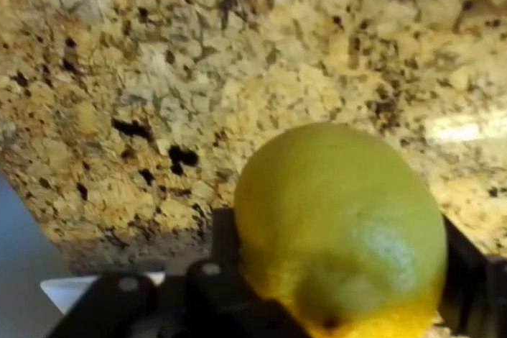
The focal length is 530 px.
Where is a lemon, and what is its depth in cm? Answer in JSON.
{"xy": [340, 223], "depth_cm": 12.6}
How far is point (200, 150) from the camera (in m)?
0.372
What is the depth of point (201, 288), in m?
0.116
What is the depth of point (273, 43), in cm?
30.5
